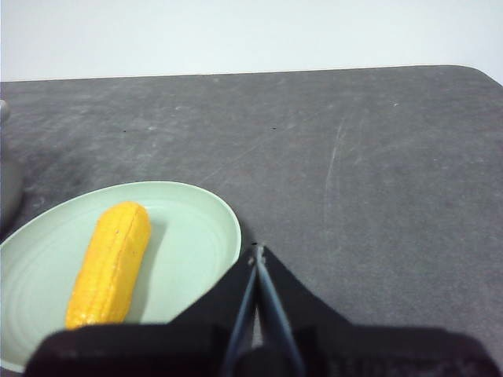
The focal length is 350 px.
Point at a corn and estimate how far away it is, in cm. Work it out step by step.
Position in the image: (111, 263)
Edge pixels: (83, 260), (137, 275)
Span in the image = √((137 − 83)² + (275 − 260)²) = 56 px
Actual span ≈ 3.9 cm
Depth = focal length × actual span / span in the image = 350 × 3.9 / 56 = 24.4 cm
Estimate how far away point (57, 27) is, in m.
0.74
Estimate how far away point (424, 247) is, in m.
0.30
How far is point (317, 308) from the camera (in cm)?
8.7
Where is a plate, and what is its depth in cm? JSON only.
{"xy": [197, 236], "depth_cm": 31.9}
